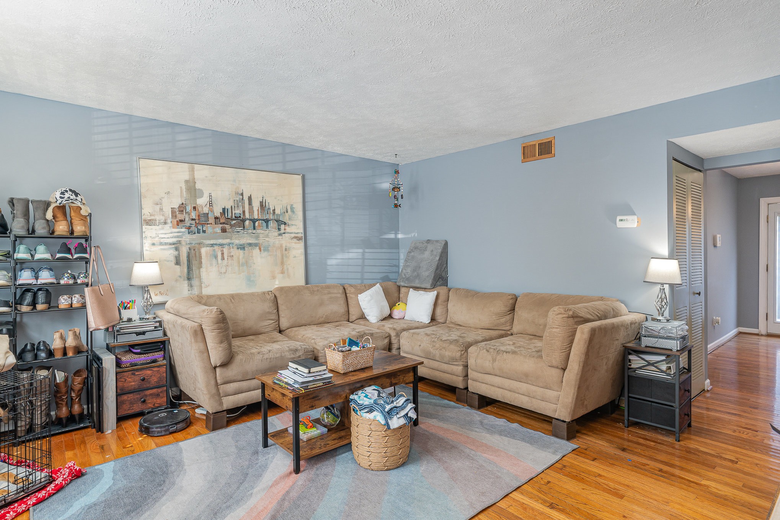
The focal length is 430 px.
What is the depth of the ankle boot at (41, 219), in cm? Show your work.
Edges: (39, 199), (41, 234)
Physical size ≈ 24.7 cm
Size in pixels = √((41 - 39)² + (234 - 199)²) = 35 px
Depth = focal length × physical size / size in pixels = 430 × 24.7 / 35 = 303.5 cm
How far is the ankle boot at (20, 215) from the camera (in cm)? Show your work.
Edges: (18, 197), (19, 234)
Physical size ≈ 25.4 cm
Size in pixels = √((19 - 18)² + (234 - 197)²) = 37 px
Depth = focal length × physical size / size in pixels = 430 × 25.4 / 37 = 295.2 cm
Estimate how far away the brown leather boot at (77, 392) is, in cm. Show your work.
Edges: (82, 368), (77, 423)
Physical size ≈ 39.6 cm
Size in pixels = √((82 - 77)² + (423 - 368)²) = 55 px
Depth = focal length × physical size / size in pixels = 430 × 39.6 / 55 = 309.6 cm
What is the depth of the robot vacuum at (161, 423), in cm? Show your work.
Edges: (138, 426), (190, 418)
Physical size ≈ 36.8 cm
Size in pixels = √((190 - 138)² + (426 - 418)²) = 53 px
Depth = focal length × physical size / size in pixels = 430 × 36.8 / 53 = 298.6 cm
